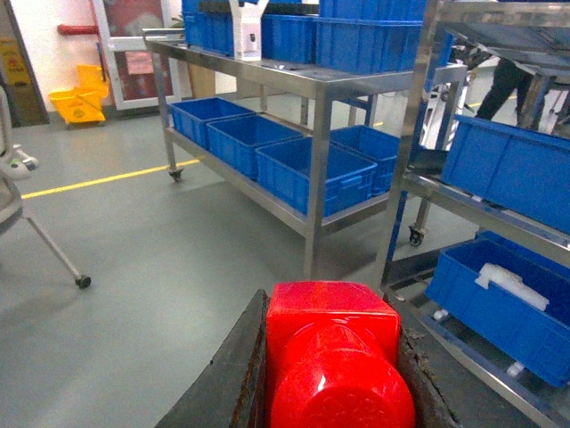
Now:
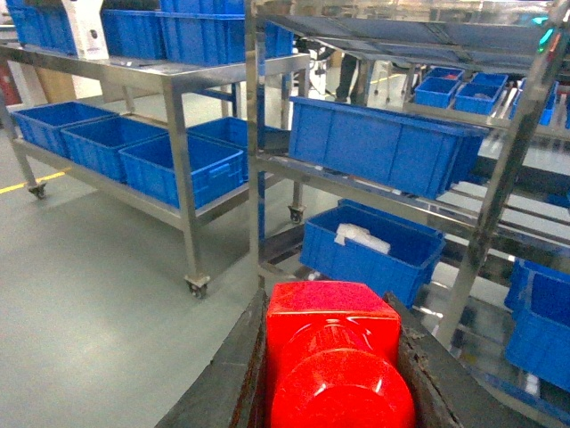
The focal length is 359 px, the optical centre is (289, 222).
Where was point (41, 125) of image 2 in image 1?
[191, 117]
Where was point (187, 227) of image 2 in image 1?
[310, 235]
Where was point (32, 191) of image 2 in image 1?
[172, 174]
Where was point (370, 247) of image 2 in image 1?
[522, 298]
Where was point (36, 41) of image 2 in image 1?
[200, 43]
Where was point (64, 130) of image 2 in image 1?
[209, 124]
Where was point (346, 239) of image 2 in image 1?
[490, 282]
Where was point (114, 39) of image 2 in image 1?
[268, 43]
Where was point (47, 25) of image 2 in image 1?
[212, 28]
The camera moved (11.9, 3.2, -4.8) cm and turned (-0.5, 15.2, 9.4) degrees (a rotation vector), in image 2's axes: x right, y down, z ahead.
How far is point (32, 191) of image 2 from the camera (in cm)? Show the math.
Same point in image 1: (172, 174)
Lens distortion: small
Corrected for the turn = (172, 174) rotated by (0.5, -15.2, -9.4) degrees = (46, 195)
Parallax in x = 46 - 32 = 14 px
Pixels from centre = 46 - 289 = -243 px
Depth = (focal length * move right - pixels from centre * move ahead) / parallax = (359 * 11.9 - (-243) * (-4.8)) / 14 = (4272.1 - 1166.4) / 14 = 3105.7 / 14 = 221.8 cm
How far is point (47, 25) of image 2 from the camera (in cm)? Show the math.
Same point in image 1: (212, 28)
Lens distortion: small
Corrected for the turn = (212, 28) rotated by (0.5, -15.2, -9.4) degrees = (67, 27)
Parallax in x = 67 - 47 = 20 px
Pixels from centre = 67 - 289 = -222 px
Depth = (focal length * move right - pixels from centre * move ahead) / parallax = (359 * 11.9 - (-222) * (-4.8)) / 20 = (4272.1 - 1065.6) / 20 = 3206.5 / 20 = 160.3 cm
